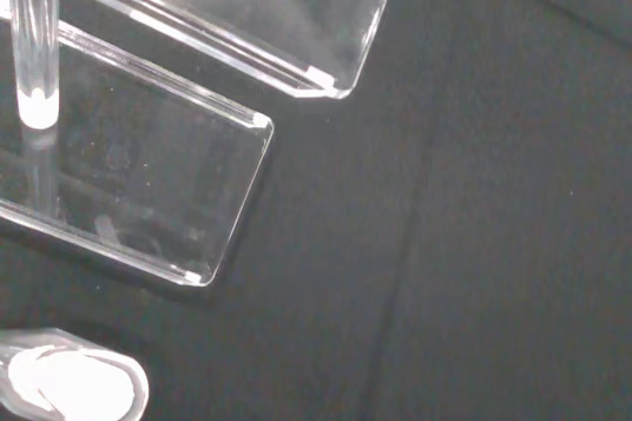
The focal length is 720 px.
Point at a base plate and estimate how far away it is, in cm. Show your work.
Pixel: (139, 178)
Edge pixels: (64, 240), (139, 59)
Span in pixels = sqrt((139 - 64)^2 + (240 - 59)^2) = 196 px
True span: about 9.8 cm
Depth = focal length * true span / span in pixels = 720 * 9.8 / 196 = 36.0 cm
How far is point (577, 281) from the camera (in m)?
0.432
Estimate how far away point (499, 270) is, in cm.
41.1
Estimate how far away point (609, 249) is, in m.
0.450
